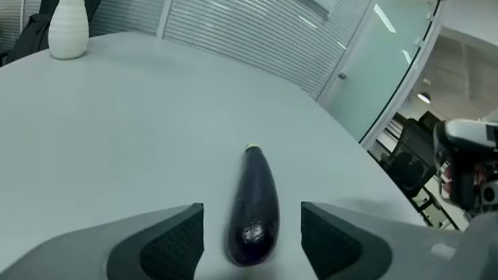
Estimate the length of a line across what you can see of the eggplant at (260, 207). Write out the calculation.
Physical size ≈ 3.8 cm
Edges: (234, 202), (279, 212)
Apparent size = √((279 - 234)² + (212 - 202)²) = 46 px
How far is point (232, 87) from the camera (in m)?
0.467
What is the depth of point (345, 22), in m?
0.878
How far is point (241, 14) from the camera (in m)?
0.753
